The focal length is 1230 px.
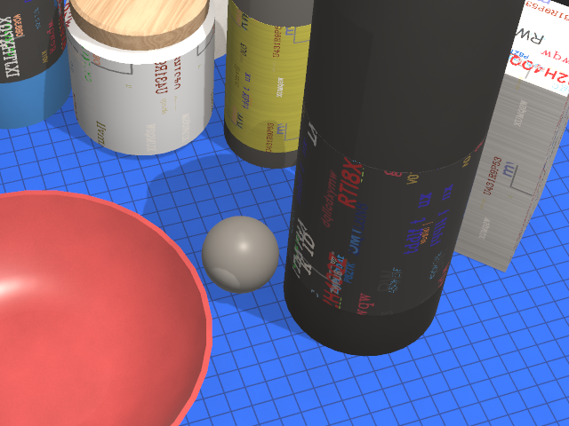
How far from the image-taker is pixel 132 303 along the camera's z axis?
66.5 centimetres

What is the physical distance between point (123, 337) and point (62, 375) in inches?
1.51

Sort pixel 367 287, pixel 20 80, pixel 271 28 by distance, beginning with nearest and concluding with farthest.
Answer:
pixel 367 287
pixel 271 28
pixel 20 80

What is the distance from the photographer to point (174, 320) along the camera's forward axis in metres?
0.647

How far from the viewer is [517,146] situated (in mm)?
631

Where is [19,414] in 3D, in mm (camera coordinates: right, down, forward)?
(-136, 103, 628)

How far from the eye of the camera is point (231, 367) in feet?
2.159

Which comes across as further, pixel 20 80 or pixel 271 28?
pixel 20 80

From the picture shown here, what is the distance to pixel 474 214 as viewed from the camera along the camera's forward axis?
68.4 centimetres

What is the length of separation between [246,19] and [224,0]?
11.0 cm

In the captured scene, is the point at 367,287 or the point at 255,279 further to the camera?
the point at 255,279

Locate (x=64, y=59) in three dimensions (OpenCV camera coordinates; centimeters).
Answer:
(-13.4, -9.4, 74.6)

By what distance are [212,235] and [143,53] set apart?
108 mm

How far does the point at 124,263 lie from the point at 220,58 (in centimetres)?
19.0

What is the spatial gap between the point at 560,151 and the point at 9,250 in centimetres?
34.3

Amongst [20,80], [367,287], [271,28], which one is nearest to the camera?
[367,287]

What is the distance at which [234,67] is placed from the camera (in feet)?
2.292

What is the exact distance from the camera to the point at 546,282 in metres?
0.706

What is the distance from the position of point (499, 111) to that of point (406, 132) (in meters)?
0.111

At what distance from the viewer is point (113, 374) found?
2.121 feet

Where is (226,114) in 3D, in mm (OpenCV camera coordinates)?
(-35, -59, 741)

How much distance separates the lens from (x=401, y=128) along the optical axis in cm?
52.4

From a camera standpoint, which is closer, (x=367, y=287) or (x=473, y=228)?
(x=367, y=287)
